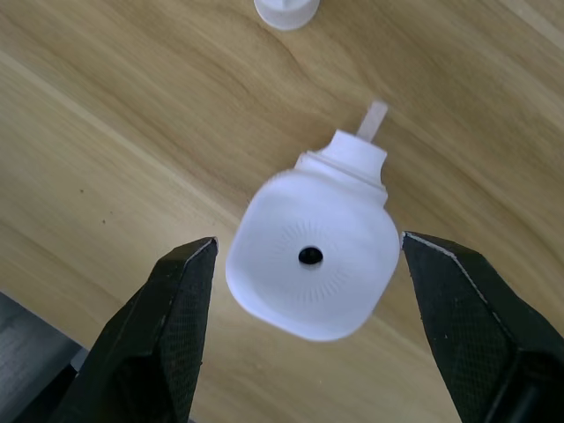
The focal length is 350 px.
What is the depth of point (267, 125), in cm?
14.2
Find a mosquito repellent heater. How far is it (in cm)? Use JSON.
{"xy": [309, 256], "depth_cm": 10.6}
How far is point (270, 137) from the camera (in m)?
0.142
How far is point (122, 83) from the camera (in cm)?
14.2
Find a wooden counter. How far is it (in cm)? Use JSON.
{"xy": [133, 140], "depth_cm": 14.6}
